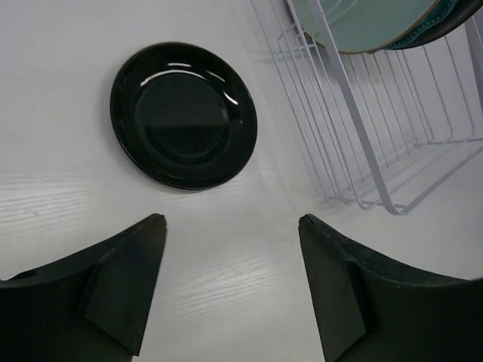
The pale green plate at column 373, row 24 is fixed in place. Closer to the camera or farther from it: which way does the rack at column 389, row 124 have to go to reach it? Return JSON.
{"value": "closer"}
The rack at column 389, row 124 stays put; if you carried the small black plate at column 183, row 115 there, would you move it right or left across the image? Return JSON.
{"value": "right"}
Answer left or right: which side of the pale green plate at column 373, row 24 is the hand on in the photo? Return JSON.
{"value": "left"}
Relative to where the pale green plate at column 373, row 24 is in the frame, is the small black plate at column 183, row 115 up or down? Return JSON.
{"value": "down"}
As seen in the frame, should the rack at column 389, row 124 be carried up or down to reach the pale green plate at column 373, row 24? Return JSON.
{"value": "up"}
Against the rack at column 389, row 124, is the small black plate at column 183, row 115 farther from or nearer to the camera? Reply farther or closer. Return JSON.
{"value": "closer"}
